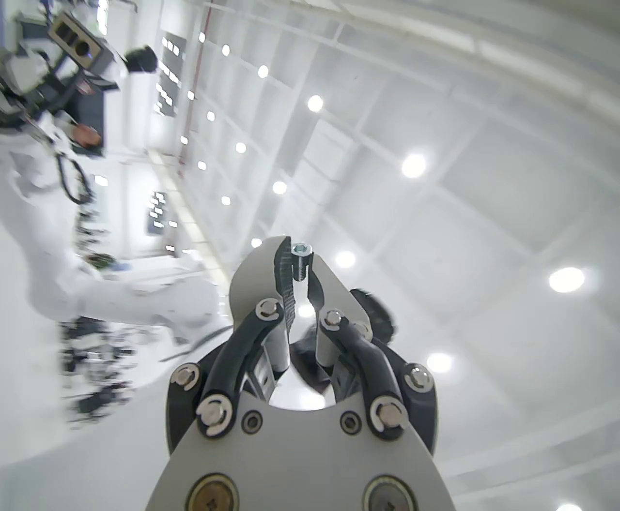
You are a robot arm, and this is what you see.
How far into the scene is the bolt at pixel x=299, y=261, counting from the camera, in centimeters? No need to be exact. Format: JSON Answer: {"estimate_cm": 13}
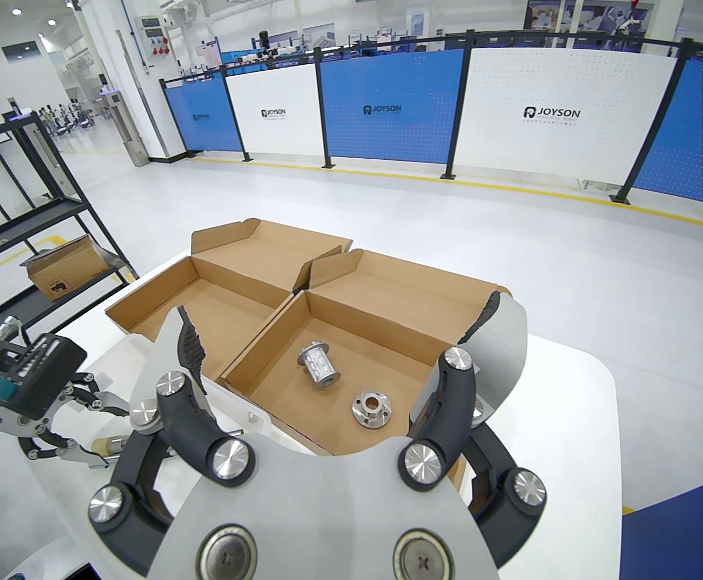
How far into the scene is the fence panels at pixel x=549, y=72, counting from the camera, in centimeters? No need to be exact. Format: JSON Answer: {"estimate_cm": 206}
